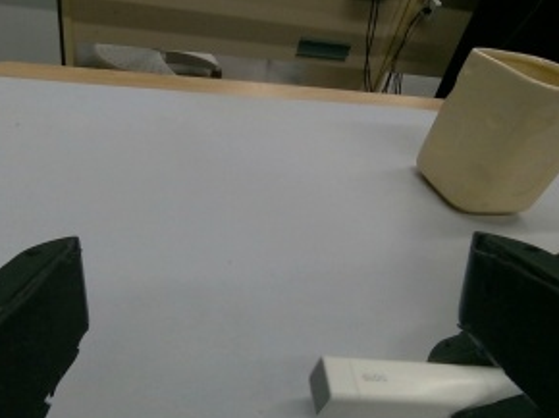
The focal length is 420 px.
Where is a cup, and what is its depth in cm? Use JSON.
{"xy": [511, 131], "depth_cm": 29.1}
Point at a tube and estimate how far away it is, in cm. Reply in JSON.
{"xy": [399, 390], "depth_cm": 16.7}
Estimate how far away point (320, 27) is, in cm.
149.3
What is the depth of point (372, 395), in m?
0.163
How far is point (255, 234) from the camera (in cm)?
27.5
